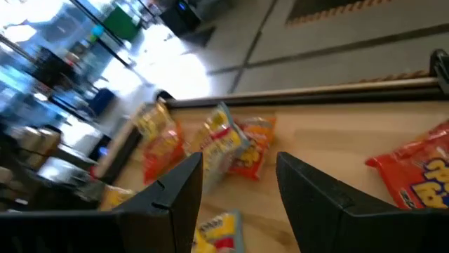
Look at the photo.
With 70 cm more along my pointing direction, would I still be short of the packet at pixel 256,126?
No.
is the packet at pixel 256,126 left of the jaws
No.
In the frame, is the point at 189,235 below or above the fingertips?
Below.
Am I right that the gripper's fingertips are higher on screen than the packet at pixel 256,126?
No.
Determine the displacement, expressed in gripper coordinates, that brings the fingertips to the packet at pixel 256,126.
Right: 5.1 cm, down: 9.5 cm, forward: 29.9 cm.
